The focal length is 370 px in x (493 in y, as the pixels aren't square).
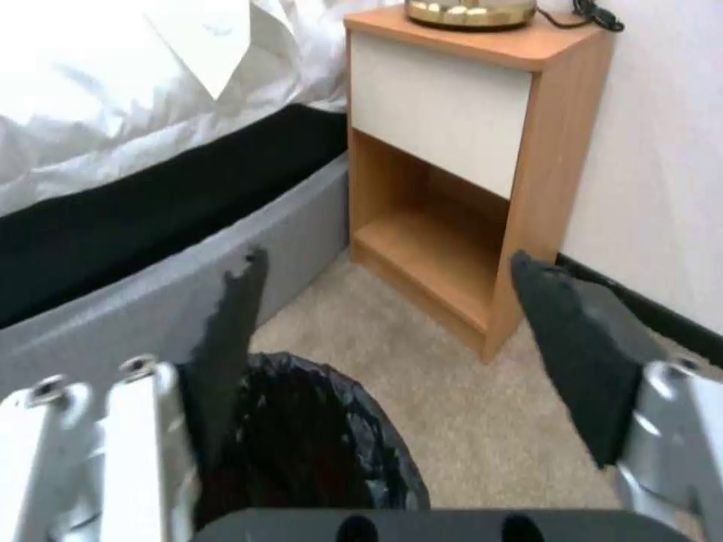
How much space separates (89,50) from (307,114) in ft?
1.269

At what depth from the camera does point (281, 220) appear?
744mm

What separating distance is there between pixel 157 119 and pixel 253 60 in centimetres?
15.9

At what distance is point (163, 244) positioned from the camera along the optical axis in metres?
0.625

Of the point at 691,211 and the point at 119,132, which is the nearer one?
the point at 119,132

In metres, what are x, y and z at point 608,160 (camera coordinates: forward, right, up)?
(0.741, 0.504, 0.171)

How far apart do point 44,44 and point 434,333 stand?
709 millimetres

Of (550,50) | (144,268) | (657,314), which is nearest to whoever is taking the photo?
(550,50)

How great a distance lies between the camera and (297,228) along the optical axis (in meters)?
0.783

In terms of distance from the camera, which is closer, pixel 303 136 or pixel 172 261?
pixel 172 261

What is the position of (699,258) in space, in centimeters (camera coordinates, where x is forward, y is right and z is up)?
(68.3, 63.4, 2.0)

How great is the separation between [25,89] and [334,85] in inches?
20.35

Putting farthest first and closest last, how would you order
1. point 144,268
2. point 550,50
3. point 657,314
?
point 657,314 > point 144,268 > point 550,50

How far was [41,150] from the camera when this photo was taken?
46.3cm

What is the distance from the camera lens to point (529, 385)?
694 millimetres

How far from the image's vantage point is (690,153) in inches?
25.50

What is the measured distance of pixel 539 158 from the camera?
0.587 metres

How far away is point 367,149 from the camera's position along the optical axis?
0.837 meters

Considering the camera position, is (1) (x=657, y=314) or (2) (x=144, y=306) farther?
(1) (x=657, y=314)

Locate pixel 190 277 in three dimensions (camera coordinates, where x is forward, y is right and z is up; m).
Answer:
(0.635, -0.298, -0.007)

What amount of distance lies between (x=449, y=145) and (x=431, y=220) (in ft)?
1.094

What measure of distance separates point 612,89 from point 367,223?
1.796ft

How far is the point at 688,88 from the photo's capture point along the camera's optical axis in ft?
2.051
